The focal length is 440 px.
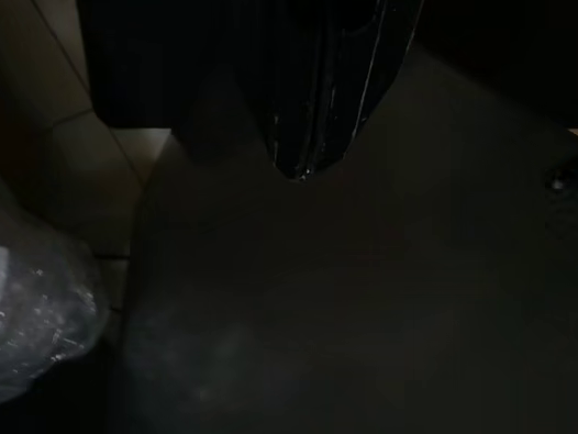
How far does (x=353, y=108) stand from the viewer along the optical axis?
0.275ft

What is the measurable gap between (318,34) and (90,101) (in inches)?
30.41

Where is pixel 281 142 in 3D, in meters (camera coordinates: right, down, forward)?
(-0.002, -0.015, 0.089)

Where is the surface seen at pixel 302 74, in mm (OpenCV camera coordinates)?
(2, -24, 74)

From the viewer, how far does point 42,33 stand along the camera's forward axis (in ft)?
2.153

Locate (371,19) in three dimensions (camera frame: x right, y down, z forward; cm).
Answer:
(1.3, -3.0, 6.8)

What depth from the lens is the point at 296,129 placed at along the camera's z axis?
0.086 meters

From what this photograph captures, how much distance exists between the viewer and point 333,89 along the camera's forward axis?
3.06 inches

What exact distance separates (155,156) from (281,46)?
796 millimetres

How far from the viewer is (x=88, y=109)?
744 mm

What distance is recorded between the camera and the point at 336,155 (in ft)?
0.322

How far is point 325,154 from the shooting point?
9.6 centimetres

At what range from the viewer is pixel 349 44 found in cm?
7.1

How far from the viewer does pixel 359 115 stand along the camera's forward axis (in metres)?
0.087
